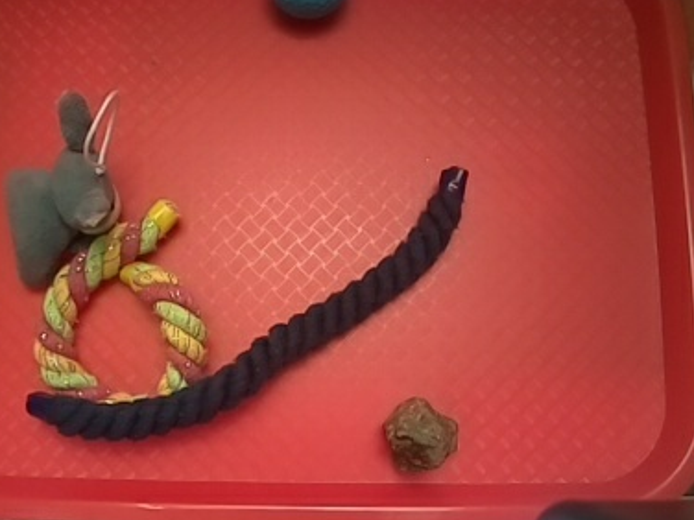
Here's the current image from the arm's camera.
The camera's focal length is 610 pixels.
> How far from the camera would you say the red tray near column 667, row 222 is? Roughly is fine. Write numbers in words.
three hundred thirty-seven millimetres
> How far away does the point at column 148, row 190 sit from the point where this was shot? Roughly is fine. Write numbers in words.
three hundred sixteen millimetres
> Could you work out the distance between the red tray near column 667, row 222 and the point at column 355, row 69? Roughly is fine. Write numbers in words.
one hundred eighty-three millimetres
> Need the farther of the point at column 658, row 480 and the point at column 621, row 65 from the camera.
the point at column 621, row 65
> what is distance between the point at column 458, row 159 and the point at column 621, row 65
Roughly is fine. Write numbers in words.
one hundred ten millimetres
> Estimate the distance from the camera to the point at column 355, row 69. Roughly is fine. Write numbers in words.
three hundred forty-three millimetres
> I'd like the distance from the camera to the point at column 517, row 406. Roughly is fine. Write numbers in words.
three hundred twelve millimetres
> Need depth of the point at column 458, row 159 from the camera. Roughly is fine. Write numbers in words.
three hundred thirty-eight millimetres
